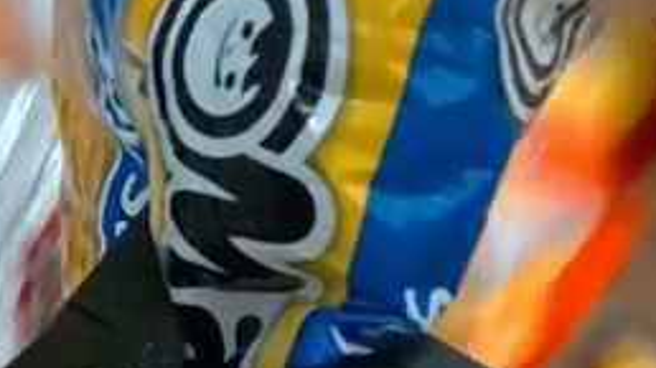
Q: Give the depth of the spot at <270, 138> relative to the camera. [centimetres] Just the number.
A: 7.1
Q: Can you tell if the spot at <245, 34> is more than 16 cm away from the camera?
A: No
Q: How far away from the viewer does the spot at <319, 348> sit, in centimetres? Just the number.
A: 6.9
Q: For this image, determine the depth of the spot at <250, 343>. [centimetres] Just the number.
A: 7.4
